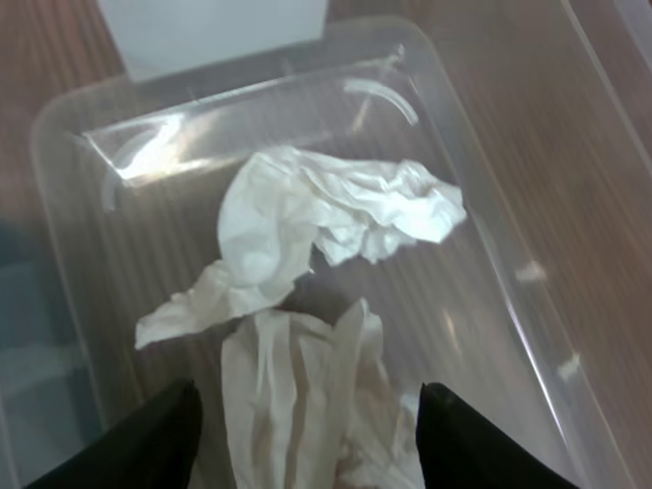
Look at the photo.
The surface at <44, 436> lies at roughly 7 in from the camera.
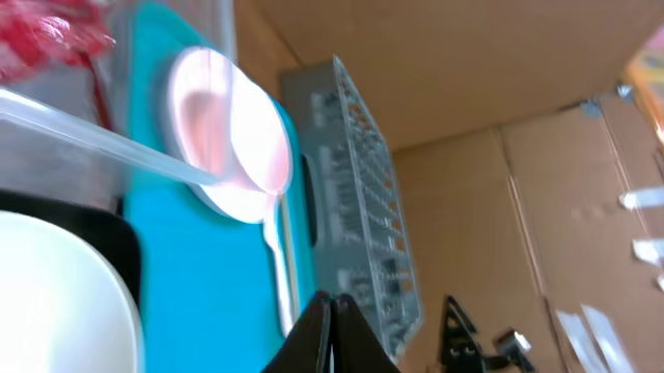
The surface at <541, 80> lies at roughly 36 in from the camera.
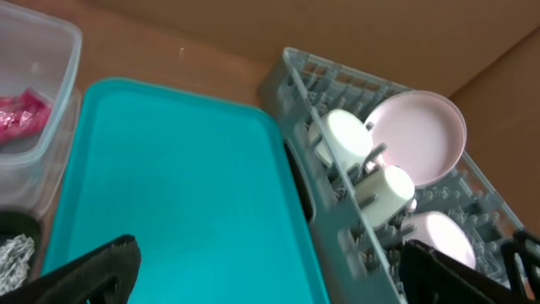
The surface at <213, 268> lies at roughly 13 in from the camera.
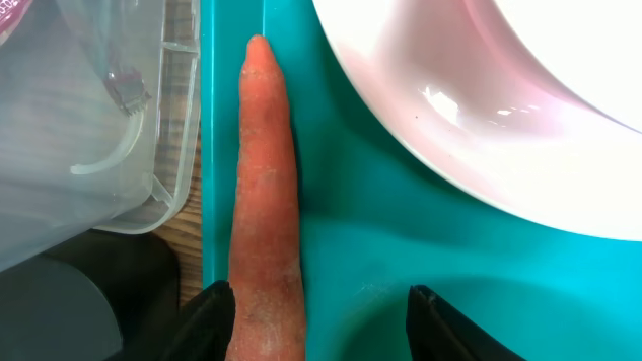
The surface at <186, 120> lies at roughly 5 in from the camera.
